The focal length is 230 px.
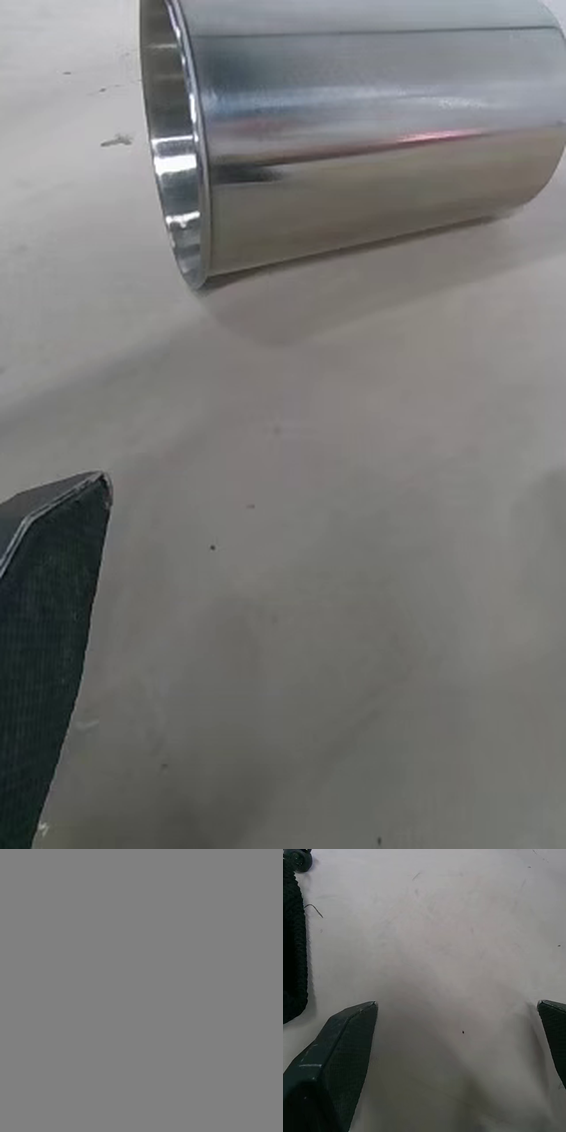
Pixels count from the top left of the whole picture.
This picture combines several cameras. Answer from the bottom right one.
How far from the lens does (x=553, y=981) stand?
117 mm

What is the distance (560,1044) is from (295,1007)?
0.349 feet

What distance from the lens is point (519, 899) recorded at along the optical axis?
149 mm

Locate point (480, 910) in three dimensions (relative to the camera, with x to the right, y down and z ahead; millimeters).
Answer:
(35, -50, 143)

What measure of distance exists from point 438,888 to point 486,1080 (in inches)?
4.77

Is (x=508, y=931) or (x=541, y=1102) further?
(x=508, y=931)

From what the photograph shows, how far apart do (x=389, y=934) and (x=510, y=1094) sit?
100 mm

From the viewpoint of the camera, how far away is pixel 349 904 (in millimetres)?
139

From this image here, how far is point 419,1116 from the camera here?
0.09 metres

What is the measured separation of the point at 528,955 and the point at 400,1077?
9.3 centimetres

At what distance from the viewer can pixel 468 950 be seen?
5.02 inches

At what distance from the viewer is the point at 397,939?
13.0cm

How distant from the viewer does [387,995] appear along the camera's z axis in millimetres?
113

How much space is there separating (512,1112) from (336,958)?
107 millimetres

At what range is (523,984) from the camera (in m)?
0.12

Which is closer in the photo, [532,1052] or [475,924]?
[532,1052]

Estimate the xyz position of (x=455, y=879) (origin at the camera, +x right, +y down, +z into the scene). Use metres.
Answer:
(0.021, -0.075, 0.156)

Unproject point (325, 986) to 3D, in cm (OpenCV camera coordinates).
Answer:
(-4.7, -0.2, 11.0)

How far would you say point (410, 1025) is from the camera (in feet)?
0.34

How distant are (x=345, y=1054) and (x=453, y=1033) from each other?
2.00 inches

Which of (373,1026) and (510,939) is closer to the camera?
(373,1026)
